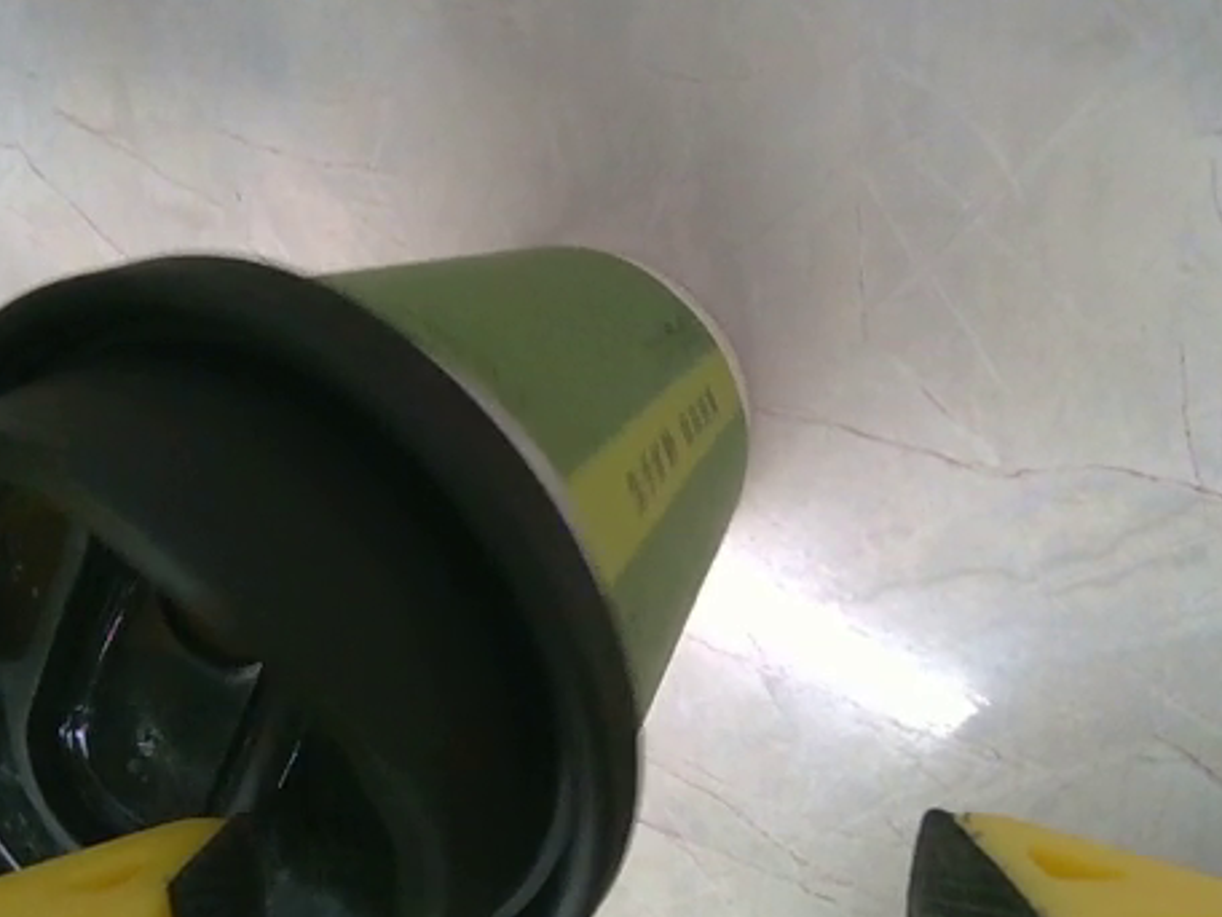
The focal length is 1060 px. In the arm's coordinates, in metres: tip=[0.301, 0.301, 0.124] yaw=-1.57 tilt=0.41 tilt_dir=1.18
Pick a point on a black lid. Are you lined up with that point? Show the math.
Black lid: at (247, 569)
Going straight down, the gripper lands at: (602, 838)
Offset right in the picture ≈ -0.022 m
Offset up in the picture ≈ 0.031 m
Picture right, in the arm's axes = (cos(yaw), sin(yaw)) = (cos(-1.57), sin(-1.57)) = (0.001, -1.000)
Picture up, in the arm's axes = (-sin(yaw), cos(yaw)) = (1.000, 0.001)
Move = offset right × picture right + offset up × picture up = -0.022 × (0.001, -1.000) + 0.031 × (1.000, 0.001) = (0.031, 0.022) m
Target = tip + move = (0.301, 0.301) + (0.031, 0.022) = (0.332, 0.323) m
Distance to move = √(0.031² + 0.022²) = 0.038 m
Lined up (within 0.02 m)? 0.038 ≥ 0.02, so no
